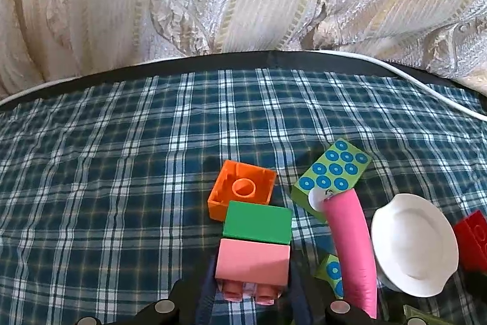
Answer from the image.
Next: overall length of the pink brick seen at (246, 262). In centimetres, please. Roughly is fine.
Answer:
3 centimetres.
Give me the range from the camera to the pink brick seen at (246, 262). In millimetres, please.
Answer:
109 millimetres.
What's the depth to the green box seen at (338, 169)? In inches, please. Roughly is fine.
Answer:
6 inches.
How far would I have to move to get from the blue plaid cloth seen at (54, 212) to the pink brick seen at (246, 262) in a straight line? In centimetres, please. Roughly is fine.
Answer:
15 centimetres.
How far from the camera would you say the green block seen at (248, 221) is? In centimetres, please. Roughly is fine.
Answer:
12 centimetres.
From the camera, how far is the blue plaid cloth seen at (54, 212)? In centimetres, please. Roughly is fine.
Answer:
15 centimetres.
